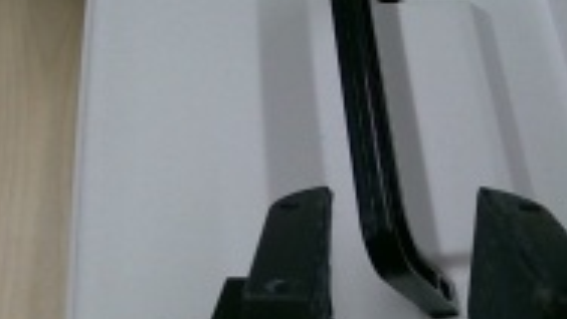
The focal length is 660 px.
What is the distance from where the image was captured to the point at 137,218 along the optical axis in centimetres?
16.1

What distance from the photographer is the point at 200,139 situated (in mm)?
171

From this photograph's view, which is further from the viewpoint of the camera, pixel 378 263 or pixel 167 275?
pixel 167 275

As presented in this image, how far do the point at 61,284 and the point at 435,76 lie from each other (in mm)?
204

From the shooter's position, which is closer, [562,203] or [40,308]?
[562,203]

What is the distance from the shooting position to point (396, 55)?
0.185 metres

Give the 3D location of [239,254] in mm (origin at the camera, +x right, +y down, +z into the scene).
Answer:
(-10, 23, 154)

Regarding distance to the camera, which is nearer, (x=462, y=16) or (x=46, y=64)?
(x=462, y=16)

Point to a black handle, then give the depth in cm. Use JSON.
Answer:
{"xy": [372, 115], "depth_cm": 13.3}

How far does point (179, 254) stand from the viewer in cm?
15.6

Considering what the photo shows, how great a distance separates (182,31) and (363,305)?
0.092 metres

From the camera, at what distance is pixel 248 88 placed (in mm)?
179

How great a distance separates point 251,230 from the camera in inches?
6.22

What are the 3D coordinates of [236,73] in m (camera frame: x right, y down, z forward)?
(-0.012, -0.023, 0.181)

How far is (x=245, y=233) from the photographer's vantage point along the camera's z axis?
0.158 metres

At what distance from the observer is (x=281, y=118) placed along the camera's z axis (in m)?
0.174

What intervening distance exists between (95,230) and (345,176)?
0.204 feet

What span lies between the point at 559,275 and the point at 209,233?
98 mm
